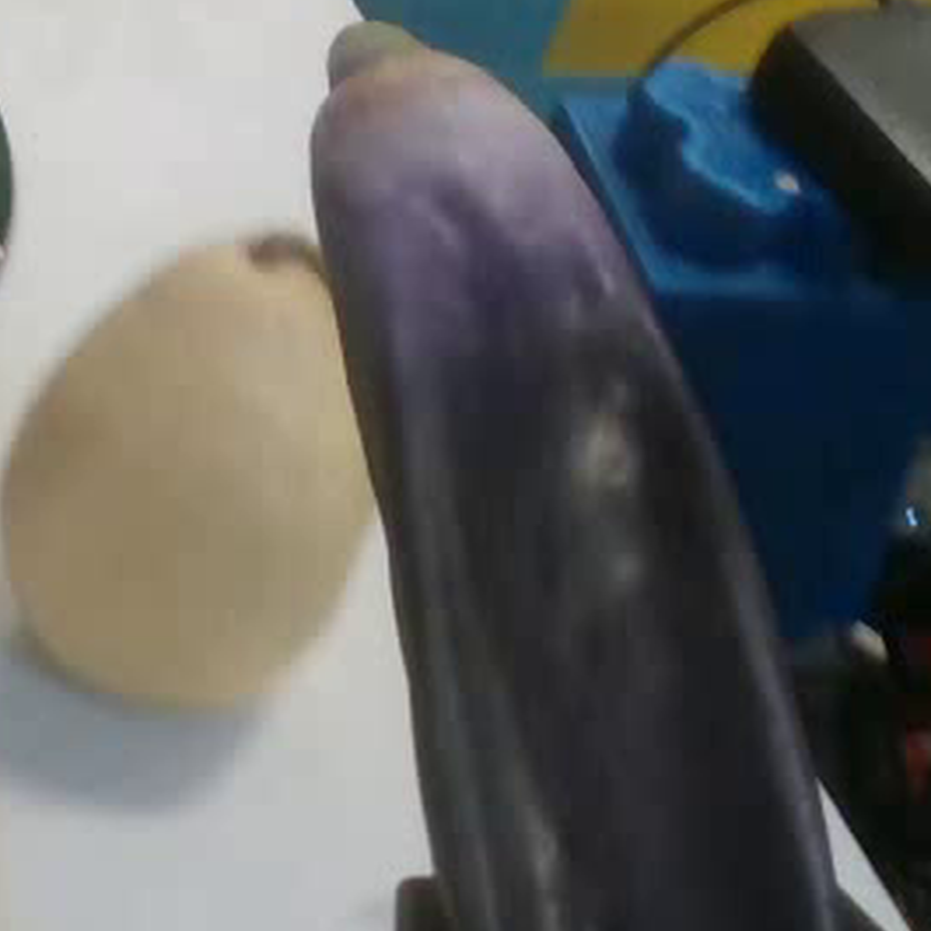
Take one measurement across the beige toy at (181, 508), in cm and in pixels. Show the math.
Physical size ≈ 8.0 cm
Endpoints: (133, 284), (226, 711)
Apparent size = sqrt((226 - 133)^2 + (711 - 284)^2) = 437 px
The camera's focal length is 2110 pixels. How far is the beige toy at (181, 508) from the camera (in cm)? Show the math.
Distance from the camera = focal length * physical size / apparent size = 2110 * 8.0 / 437 = 38.6 cm
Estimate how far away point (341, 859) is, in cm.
39.1
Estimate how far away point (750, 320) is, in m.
1.014
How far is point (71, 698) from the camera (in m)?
0.399
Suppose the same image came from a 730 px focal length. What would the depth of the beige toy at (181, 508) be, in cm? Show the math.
Distance from the camera = focal length * physical size / apparent size = 730 * 8.0 / 437 = 13.4 cm
